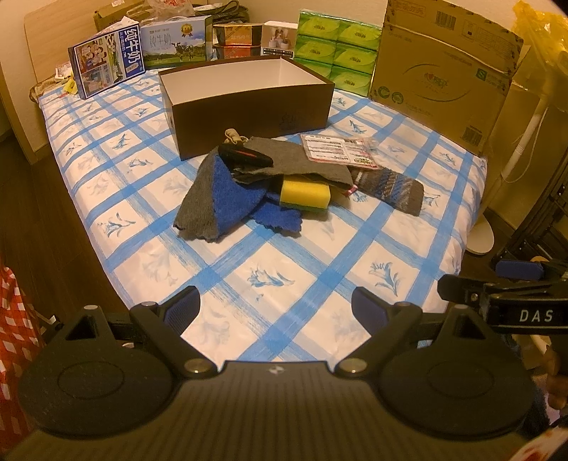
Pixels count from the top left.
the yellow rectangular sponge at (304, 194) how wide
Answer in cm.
4.9 cm.

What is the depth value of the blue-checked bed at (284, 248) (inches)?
14.4 in.

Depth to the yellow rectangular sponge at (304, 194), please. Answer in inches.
14.8 in.

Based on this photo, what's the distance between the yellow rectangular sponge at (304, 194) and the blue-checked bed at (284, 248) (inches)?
3.2 in.

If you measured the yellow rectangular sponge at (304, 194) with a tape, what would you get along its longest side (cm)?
7.3 cm.

